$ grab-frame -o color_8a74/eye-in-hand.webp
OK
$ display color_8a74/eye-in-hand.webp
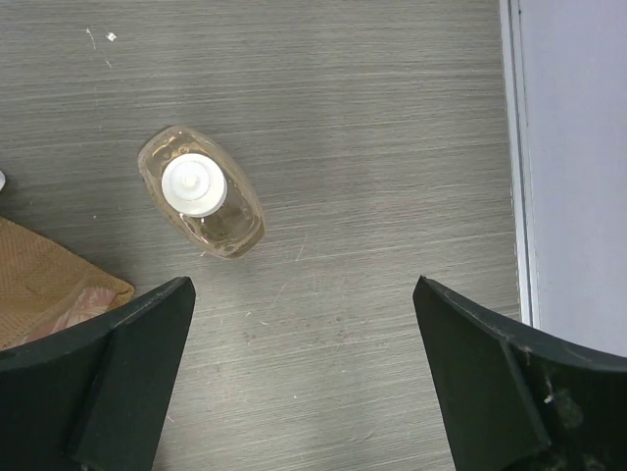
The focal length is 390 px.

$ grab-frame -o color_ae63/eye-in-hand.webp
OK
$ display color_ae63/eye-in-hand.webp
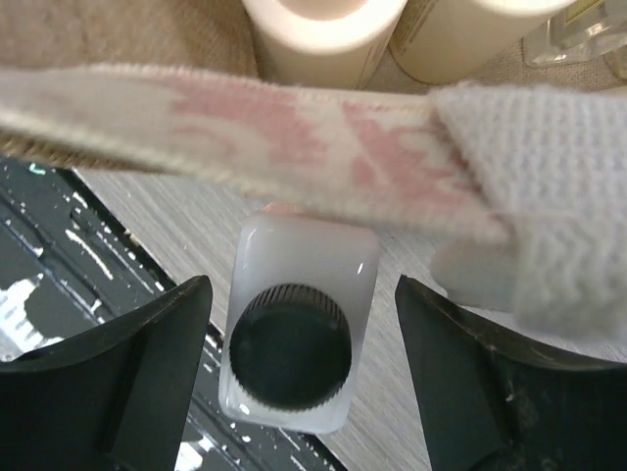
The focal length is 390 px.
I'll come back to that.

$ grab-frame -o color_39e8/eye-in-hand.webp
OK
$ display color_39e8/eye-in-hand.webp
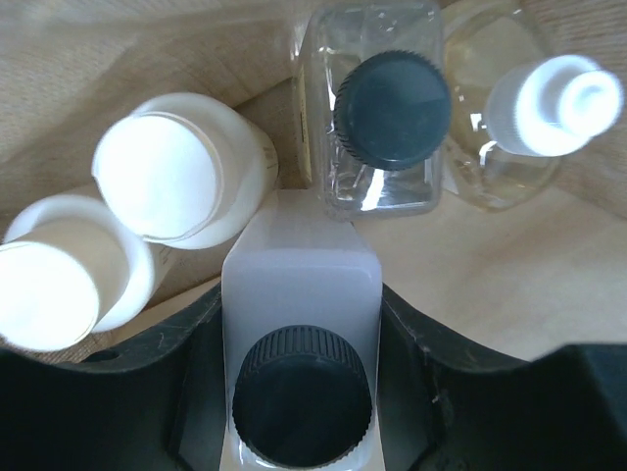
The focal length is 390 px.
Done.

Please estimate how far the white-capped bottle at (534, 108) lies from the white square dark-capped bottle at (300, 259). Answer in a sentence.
Measured point to point, the white-capped bottle at (534, 108) and the white square dark-capped bottle at (300, 259) are 8.6 centimeters apart.
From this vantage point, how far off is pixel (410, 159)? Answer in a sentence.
In this image, the depth of pixel (410, 159) is roughly 11.4 centimeters.
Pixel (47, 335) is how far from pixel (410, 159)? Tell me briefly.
Straight-line distance, pixel (410, 159) to pixel (47, 335): 15.0 centimeters.
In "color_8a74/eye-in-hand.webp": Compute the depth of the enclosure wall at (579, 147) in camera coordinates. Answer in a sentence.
From the lens, the enclosure wall at (579, 147) is about 39.3 centimeters away.
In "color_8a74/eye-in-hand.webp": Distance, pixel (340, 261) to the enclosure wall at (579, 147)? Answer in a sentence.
distance from pixel (340, 261) to the enclosure wall at (579, 147) is roughly 27.4 centimeters
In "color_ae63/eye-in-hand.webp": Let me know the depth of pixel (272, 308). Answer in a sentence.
From where the picture was taken, pixel (272, 308) is about 10.3 centimeters away.
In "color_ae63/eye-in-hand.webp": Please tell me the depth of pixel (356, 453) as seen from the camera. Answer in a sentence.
Pixel (356, 453) lies at roughly 31.3 centimeters from the camera.
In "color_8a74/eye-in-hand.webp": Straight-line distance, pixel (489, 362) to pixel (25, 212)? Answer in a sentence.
The 3D distance between pixel (489, 362) and pixel (25, 212) comes to 38.3 centimeters.
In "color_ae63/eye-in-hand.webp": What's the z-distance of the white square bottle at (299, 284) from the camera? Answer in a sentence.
The distance from the camera to the white square bottle at (299, 284) is 11.4 centimeters.
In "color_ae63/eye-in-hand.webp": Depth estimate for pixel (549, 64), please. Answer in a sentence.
The range from the camera to pixel (549, 64) is 24.9 centimeters.
